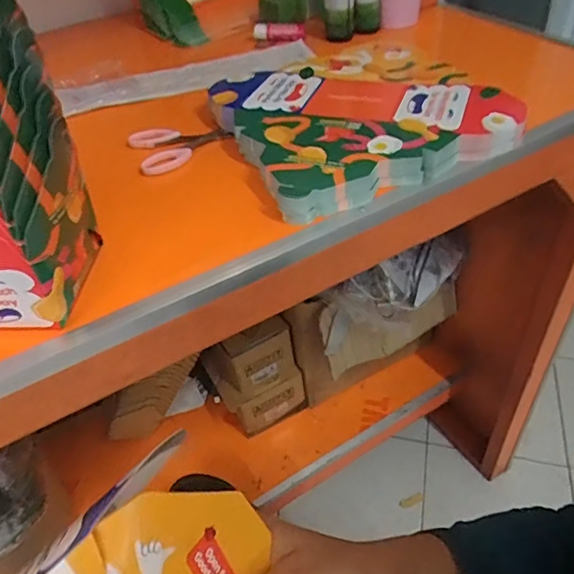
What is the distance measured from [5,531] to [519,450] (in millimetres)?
984

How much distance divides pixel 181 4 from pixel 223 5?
3.29 inches

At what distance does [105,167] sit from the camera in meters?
0.53

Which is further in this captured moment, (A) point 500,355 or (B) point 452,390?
(B) point 452,390

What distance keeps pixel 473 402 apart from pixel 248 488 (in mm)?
503

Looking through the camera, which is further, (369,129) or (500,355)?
(500,355)

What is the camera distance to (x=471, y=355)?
1.06 meters

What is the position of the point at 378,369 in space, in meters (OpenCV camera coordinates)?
(0.196, 0.177, 1.118)

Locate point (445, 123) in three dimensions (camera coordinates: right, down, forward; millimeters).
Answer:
(136, -140, 449)

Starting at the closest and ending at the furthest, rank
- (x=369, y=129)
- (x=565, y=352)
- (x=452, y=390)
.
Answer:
(x=369, y=129) → (x=452, y=390) → (x=565, y=352)

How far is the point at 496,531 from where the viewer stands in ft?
1.11

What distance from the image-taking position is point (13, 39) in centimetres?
26.7

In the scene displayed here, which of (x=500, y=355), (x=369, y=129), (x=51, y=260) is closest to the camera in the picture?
(x=51, y=260)

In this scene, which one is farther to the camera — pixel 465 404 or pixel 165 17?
pixel 465 404

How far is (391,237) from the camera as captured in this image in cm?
45.4

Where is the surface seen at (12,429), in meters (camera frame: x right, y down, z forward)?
(-0.191, 0.099, 0.364)

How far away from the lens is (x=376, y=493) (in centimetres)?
115.3

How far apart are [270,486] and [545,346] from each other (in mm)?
567

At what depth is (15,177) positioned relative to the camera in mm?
281

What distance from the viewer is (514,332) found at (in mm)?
956

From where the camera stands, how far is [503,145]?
1.511 feet

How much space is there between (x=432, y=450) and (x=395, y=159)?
0.93 m

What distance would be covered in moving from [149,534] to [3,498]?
603 mm
